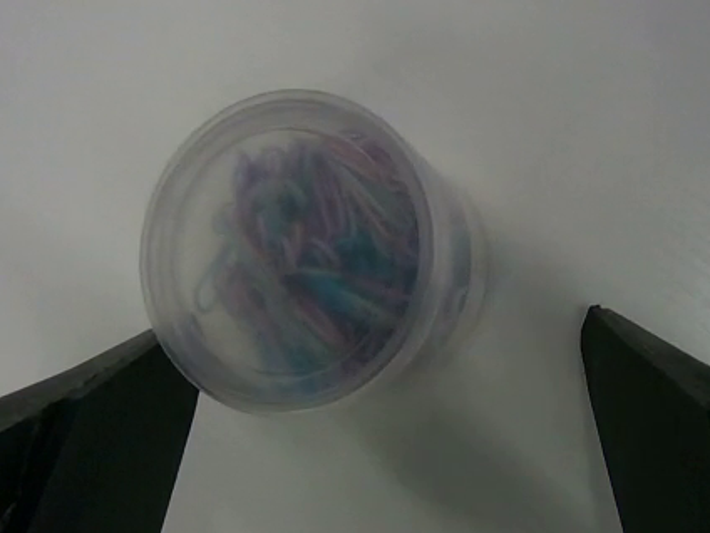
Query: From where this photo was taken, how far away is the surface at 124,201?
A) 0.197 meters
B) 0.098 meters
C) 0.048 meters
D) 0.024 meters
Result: A
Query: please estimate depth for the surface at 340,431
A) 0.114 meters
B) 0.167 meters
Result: B
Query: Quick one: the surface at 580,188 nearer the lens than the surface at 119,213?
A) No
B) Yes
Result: B
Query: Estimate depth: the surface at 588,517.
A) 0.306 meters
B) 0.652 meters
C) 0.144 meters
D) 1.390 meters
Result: C
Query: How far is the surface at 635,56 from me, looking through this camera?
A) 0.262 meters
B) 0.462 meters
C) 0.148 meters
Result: C
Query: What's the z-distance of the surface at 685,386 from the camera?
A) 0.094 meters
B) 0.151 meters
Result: A
